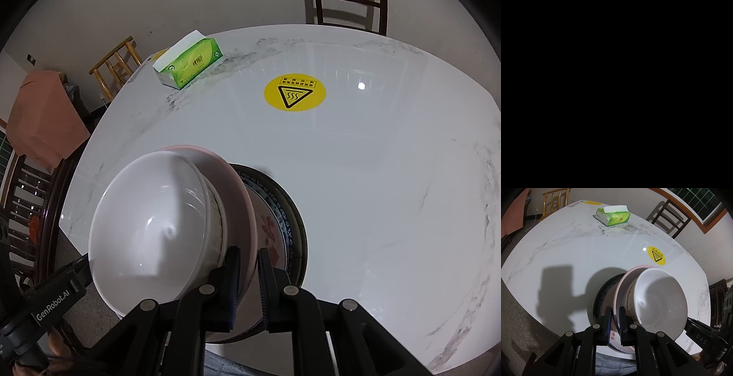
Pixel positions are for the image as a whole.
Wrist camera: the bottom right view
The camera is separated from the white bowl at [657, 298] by 161 millimetres.
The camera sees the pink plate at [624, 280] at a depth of 132 millimetres.
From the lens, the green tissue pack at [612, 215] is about 272 millimetres away.
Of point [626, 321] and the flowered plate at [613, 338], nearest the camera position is point [626, 321].
